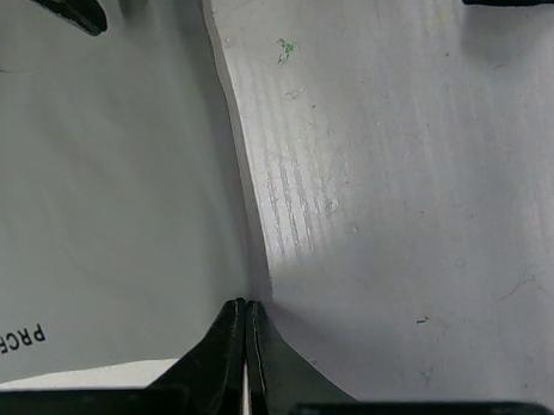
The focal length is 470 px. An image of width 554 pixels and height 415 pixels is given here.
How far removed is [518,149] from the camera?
121 mm

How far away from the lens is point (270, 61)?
13.8 centimetres

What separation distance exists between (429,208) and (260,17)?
0.072 metres

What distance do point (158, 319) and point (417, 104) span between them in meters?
0.111

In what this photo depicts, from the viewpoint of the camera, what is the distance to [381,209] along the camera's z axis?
0.441ft

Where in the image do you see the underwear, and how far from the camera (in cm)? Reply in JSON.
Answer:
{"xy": [37, 206], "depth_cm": 17.6}

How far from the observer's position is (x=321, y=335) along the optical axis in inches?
5.77

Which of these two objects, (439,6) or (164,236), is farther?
(164,236)

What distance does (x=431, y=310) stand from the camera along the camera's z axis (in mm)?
134

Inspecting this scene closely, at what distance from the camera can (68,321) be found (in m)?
0.181

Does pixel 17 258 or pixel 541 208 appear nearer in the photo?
pixel 541 208

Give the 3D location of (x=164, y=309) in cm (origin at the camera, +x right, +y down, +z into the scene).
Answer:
(-4.0, 3.6, 16.4)

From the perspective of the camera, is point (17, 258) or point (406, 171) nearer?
point (406, 171)

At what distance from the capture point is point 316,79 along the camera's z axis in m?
0.135

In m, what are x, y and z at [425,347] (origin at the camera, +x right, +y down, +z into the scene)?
(0.043, 0.041, 0.137)

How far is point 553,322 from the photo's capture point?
0.124m

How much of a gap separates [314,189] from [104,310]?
9.5cm

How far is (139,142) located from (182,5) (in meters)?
0.045
